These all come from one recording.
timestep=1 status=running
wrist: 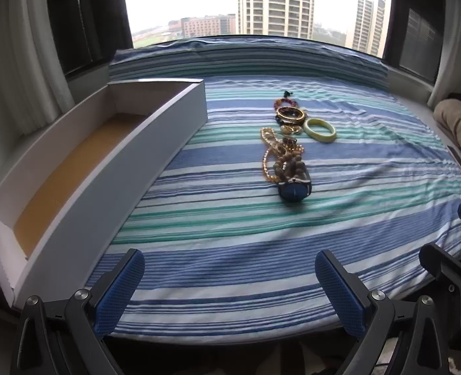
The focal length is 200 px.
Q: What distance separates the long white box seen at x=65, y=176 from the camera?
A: Somewhere near 346 mm.
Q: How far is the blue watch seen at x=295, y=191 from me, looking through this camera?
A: Roughly 282 mm from the viewpoint.
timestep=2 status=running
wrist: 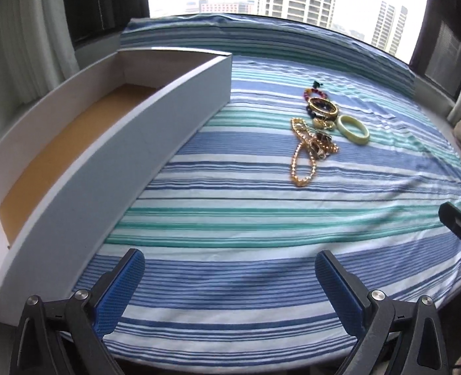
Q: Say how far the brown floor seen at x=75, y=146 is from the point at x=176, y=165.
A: My estimate is 219 mm.
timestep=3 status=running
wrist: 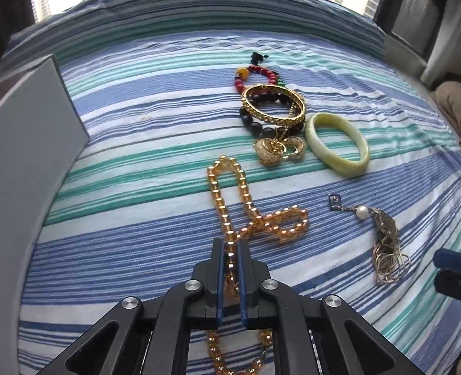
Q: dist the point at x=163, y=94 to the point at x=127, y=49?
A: About 215 mm apart.
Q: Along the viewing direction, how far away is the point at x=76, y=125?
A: I'd estimate 141 mm.
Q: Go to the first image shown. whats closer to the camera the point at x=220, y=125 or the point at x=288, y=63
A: The point at x=220, y=125.
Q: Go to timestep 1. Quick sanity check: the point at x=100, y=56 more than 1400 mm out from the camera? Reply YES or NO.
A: NO
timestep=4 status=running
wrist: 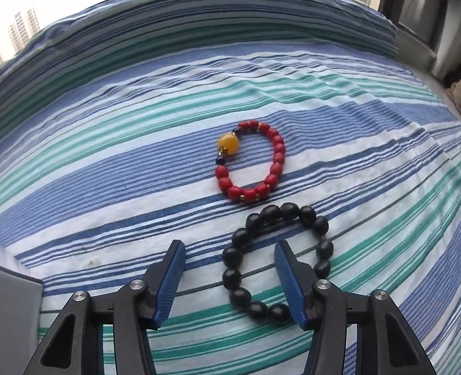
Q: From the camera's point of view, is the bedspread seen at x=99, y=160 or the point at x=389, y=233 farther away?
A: The bedspread seen at x=99, y=160, it's more distant.
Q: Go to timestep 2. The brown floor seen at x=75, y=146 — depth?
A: Approximately 292 mm.
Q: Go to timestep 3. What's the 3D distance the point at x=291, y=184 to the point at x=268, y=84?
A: Close to 143 mm.
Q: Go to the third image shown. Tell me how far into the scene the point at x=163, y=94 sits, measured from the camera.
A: The point at x=163, y=94 sits about 205 mm away.
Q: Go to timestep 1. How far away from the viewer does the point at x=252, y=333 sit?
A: It's 181 mm away.
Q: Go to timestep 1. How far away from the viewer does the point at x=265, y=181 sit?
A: Maybe 322 mm.
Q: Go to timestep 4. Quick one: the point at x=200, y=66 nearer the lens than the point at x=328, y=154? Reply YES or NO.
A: NO
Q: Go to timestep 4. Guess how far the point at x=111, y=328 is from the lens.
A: Its depth is about 91 mm.
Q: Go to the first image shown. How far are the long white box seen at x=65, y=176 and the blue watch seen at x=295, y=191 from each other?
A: It comes to 466 mm.
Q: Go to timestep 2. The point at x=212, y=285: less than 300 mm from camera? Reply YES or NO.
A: YES
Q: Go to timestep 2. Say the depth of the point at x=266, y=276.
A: Roughly 188 mm.
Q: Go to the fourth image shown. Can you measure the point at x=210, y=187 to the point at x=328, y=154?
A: Roughly 104 mm in a straight line.
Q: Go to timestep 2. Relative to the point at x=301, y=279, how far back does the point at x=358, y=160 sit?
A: Close to 110 mm.
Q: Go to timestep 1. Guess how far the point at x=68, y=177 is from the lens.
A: Estimated at 342 mm.
